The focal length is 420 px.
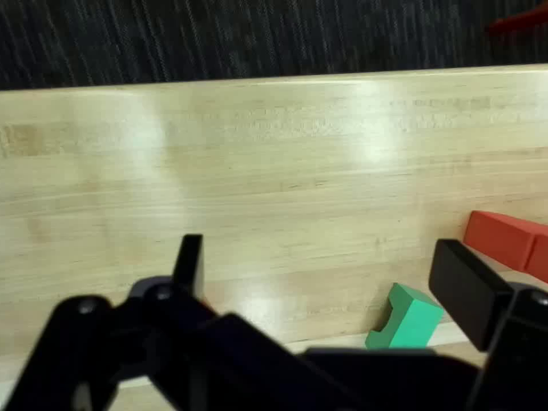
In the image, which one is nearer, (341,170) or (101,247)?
(101,247)

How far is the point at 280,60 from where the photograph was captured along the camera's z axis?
1309mm

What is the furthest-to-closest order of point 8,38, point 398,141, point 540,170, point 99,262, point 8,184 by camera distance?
point 8,38 → point 540,170 → point 398,141 → point 99,262 → point 8,184

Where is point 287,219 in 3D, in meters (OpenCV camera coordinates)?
(0.013, 0.013, 0.392)

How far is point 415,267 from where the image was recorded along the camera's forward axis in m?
0.438

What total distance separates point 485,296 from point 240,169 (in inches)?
10.41

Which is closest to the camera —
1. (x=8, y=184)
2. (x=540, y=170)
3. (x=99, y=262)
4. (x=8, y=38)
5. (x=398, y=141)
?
(x=8, y=184)

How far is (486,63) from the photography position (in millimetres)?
1458

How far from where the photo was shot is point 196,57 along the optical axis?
125.1 cm

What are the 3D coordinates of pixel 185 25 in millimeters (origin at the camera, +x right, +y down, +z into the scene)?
(-261, -532, 1220)

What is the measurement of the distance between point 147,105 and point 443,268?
10.58 inches

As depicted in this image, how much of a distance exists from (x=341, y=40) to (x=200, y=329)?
1.377 metres

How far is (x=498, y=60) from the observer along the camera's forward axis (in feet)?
4.802

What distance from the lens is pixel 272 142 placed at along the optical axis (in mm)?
371

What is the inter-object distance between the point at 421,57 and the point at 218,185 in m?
1.252

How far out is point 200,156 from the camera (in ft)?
1.183

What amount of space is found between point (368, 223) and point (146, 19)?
3.490 ft

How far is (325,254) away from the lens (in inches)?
16.14

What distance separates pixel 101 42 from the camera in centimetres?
118.2

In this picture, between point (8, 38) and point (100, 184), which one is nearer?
point (100, 184)

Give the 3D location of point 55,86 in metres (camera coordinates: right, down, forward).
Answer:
(-0.642, -0.351, 1.189)

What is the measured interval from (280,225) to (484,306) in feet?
0.876

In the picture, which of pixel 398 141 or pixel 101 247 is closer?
pixel 101 247
